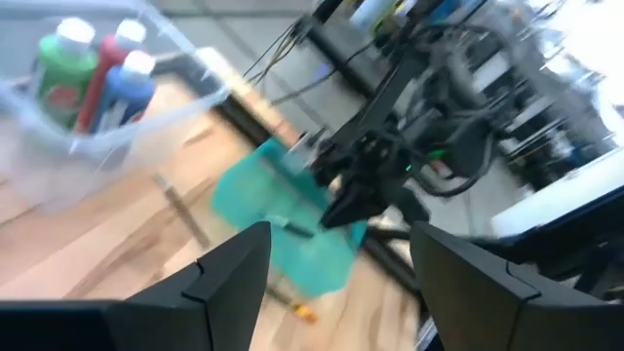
Query: How much distance separates the camera from the surface at column 568, row 237?
Result: ~0.526m
Query: Along the viewing direction, how far away is the surface at column 4, row 198?
Result: ~0.332m
Query: Need depth of the surface at column 370, row 21 from the camera.
Result: ~1.288m
Query: For this image, is the camera closer to the surface at column 397, row 165 or not, when compared with the surface at column 558, row 133? (Y/N)
Result: Y
Query: Distance from camera to the surface at column 192, row 34: does it exceed 1m? (Y/N)
Result: Y
Query: Estimate the distance from the camera to the surface at column 278, row 259.
Result: ~0.504m
Query: Work out how far the surface at column 370, row 21 is from the surface at column 558, row 133.
Result: ~3.880m
